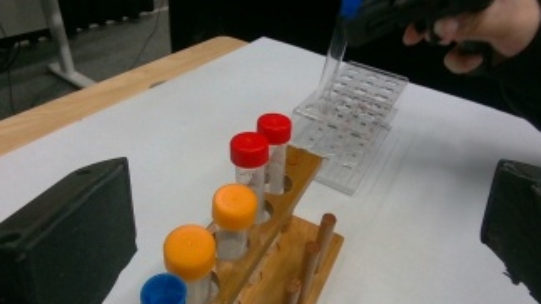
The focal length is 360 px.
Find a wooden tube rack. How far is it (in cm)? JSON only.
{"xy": [279, 256], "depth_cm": 28.2}
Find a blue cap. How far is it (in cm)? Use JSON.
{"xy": [164, 289], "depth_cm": 13.5}
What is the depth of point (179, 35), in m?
1.594
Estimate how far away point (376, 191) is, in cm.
37.7
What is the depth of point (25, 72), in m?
1.776
